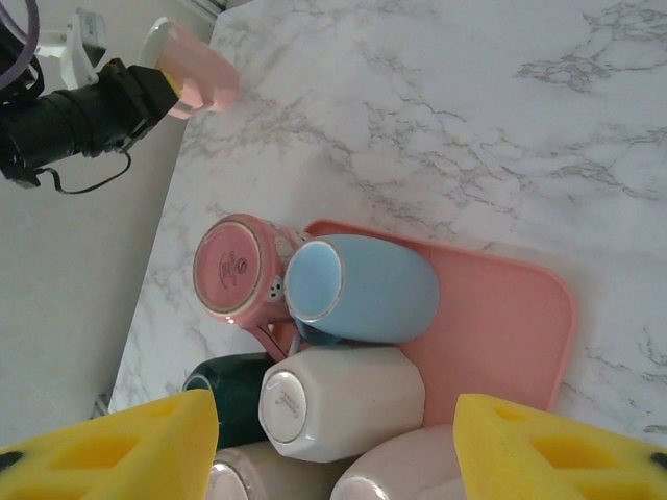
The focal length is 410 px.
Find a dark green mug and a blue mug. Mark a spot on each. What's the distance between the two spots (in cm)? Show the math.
Dark green mug: at (232, 377), depth ≈ 32.5 cm
Blue mug: at (365, 289), depth ≈ 27.0 cm
Gap across the image ≈ 12.6 cm
Depth gap = 32.5 - 27.0 = 5.5 cm
Straight-line distance = √(gap across the image² + depth gap²) = √(12.6² + 5.5²) = 13.7 cm
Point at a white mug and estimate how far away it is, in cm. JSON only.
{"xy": [413, 466], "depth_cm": 23.0}
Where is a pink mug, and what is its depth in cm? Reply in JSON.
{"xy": [206, 80], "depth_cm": 51.8}
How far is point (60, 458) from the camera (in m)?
0.063
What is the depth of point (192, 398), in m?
0.084
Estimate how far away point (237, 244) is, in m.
0.316
